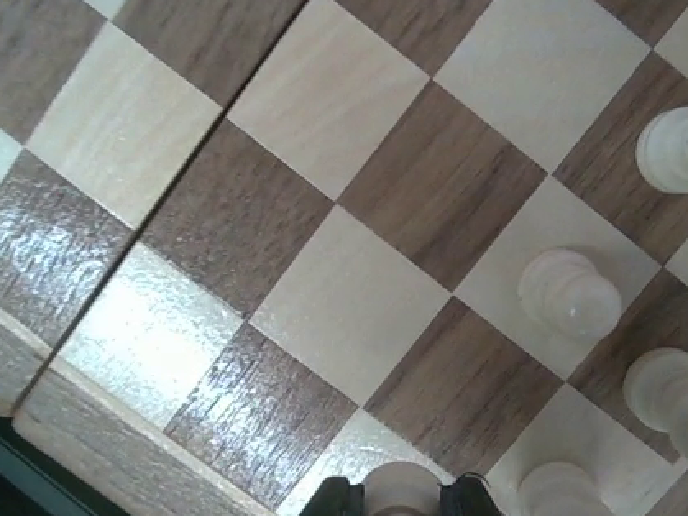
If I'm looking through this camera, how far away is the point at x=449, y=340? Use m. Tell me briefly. 0.131 m from the camera.
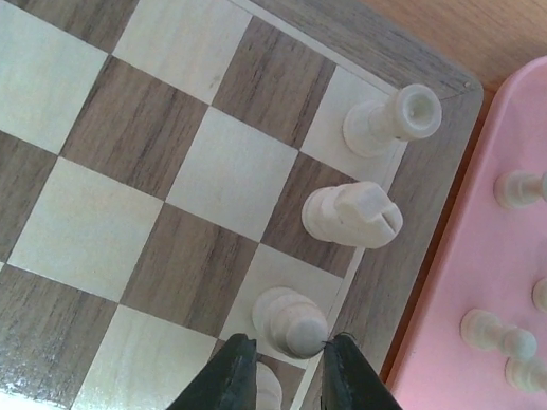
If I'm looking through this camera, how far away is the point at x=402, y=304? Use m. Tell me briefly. 0.136 m from the camera.
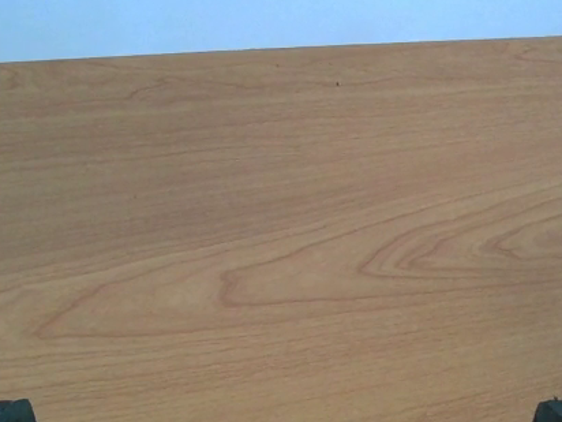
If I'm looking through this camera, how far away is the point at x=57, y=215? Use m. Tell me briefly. 0.337 m from the camera.
